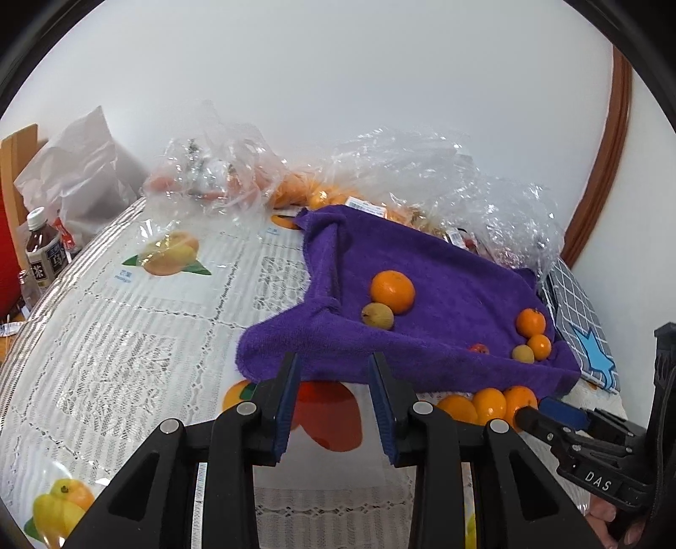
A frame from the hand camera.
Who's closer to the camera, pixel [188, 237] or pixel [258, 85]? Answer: Pixel [188, 237].
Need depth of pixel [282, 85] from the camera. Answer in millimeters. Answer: 317 millimeters.
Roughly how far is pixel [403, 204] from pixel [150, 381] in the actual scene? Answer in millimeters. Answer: 388 millimeters.
